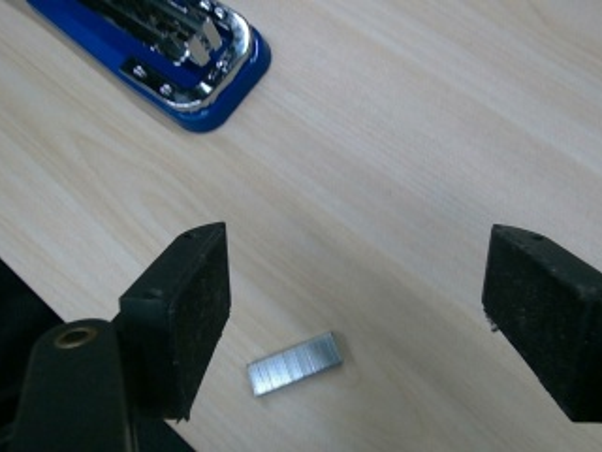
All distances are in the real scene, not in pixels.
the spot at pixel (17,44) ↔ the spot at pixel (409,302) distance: 24.2 centimetres
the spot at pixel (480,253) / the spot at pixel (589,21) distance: 12.0 centimetres
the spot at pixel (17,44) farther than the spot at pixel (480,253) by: 6.2 centimetres
